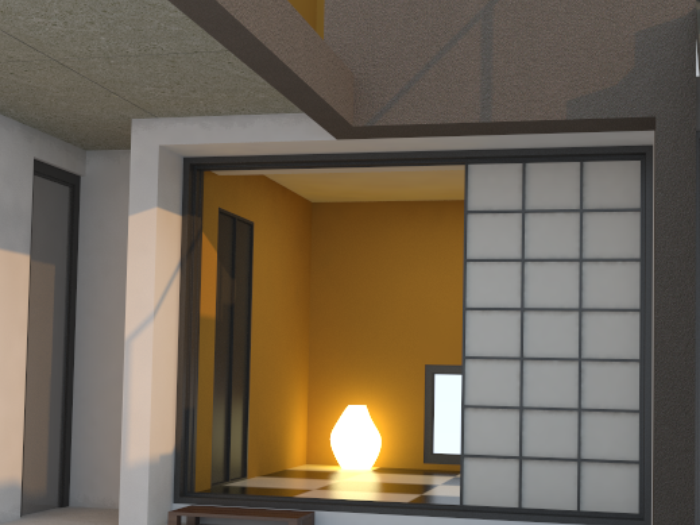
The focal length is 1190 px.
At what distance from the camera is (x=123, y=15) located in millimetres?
4566

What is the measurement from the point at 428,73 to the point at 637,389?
1948 mm

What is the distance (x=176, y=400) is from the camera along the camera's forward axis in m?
6.59

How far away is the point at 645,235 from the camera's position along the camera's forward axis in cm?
611

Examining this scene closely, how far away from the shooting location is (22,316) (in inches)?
258

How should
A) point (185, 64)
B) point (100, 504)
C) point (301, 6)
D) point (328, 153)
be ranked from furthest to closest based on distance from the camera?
point (301, 6) > point (100, 504) > point (328, 153) > point (185, 64)

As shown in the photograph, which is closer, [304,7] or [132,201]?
[132,201]

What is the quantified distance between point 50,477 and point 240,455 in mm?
1313

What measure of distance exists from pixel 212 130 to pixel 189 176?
0.49 m

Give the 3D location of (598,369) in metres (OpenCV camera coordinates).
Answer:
(1.29, 0.55, 6.20)

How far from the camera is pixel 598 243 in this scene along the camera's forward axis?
6.26 metres

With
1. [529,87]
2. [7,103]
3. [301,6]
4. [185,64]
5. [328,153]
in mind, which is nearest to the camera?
[185,64]

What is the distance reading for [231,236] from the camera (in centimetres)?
759

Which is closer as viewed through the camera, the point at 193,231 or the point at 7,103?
the point at 7,103

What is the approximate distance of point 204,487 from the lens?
23.0 ft

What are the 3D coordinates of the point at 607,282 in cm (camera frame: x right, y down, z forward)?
(134, 11, 623)

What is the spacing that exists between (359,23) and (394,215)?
354cm

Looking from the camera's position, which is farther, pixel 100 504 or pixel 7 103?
pixel 100 504

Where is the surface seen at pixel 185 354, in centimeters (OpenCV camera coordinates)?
(-92, 51, 664)

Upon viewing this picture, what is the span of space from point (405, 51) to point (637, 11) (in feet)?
3.57

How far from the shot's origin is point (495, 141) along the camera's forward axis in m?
6.11

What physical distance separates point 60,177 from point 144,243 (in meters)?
1.06

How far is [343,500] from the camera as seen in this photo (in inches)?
255
